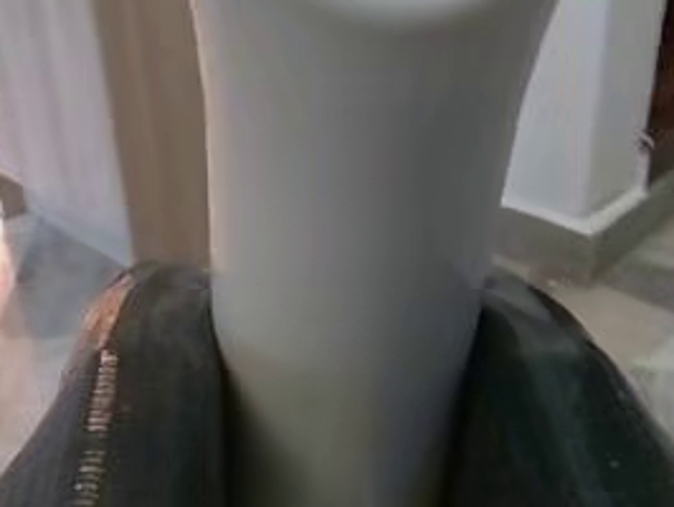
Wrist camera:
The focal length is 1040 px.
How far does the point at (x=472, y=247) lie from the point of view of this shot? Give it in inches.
2.9 in
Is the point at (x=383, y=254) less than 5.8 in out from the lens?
yes
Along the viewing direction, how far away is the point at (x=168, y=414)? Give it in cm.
6.9 cm
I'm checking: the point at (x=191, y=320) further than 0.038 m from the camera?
yes
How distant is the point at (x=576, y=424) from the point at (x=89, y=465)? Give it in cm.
3.2 cm
